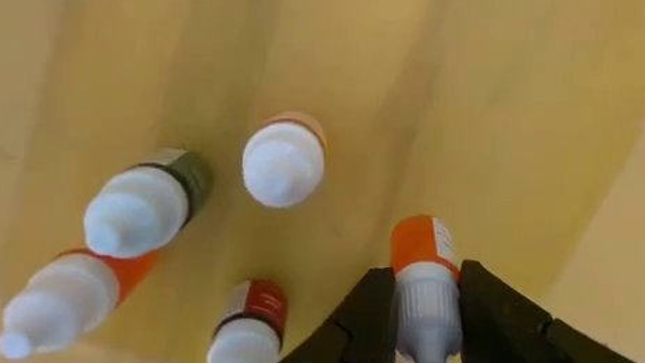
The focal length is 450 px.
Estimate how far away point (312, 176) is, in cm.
9.0
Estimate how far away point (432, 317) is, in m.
0.087
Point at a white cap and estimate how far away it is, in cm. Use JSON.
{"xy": [136, 212], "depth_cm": 8.6}
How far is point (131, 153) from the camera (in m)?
0.121
